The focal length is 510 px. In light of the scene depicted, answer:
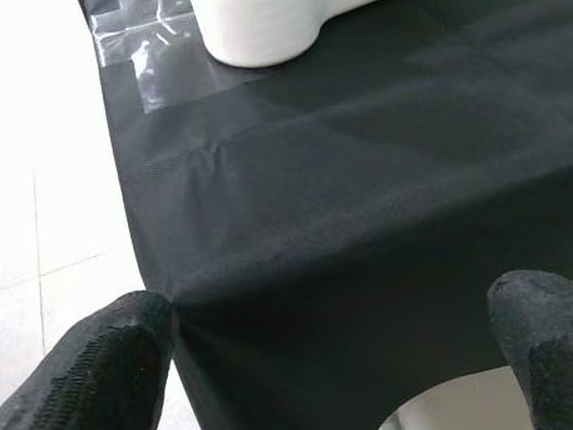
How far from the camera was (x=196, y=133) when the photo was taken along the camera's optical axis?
225 millimetres

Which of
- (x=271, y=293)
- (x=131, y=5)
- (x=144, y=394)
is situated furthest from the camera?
(x=131, y=5)

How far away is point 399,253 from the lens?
7.06 inches

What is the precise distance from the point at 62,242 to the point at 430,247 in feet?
3.670

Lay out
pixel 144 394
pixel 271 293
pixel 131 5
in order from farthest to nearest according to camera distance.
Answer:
pixel 131 5 → pixel 271 293 → pixel 144 394

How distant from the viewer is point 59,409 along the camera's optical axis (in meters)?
0.064

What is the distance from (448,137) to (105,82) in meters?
0.172

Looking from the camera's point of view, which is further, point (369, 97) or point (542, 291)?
point (369, 97)

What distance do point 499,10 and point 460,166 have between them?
0.113m

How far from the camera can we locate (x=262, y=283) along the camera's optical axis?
17.1 centimetres

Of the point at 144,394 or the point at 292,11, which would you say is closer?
the point at 144,394

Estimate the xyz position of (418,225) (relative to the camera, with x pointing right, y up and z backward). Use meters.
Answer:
(0.047, -0.004, -0.178)

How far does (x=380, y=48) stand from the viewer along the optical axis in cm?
24.7

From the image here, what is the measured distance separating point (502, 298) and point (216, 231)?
114 mm

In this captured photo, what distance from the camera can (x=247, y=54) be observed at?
0.791ft

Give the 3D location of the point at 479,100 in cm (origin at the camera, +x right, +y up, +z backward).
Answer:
(8.1, 4.8, -21.4)

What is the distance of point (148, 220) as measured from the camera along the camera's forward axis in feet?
0.641

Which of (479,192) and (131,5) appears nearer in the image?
(479,192)

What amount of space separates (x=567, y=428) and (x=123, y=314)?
7.0 centimetres

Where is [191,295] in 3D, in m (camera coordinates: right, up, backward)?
(-0.031, -0.027, -0.167)

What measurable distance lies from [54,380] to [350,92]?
0.615 feet

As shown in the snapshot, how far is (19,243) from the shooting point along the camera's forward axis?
1.169 m

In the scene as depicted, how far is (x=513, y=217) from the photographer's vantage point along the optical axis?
7.30 inches
